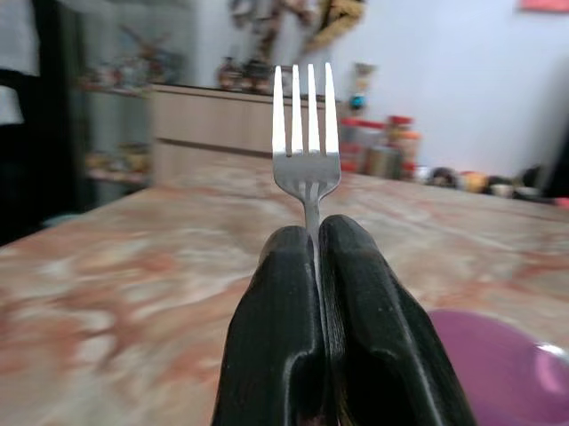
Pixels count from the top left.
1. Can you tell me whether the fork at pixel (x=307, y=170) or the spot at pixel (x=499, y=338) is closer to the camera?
fork at pixel (x=307, y=170)
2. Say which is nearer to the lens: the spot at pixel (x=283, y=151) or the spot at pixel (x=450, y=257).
spot at pixel (x=283, y=151)
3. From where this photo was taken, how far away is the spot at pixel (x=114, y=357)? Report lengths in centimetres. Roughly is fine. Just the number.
27
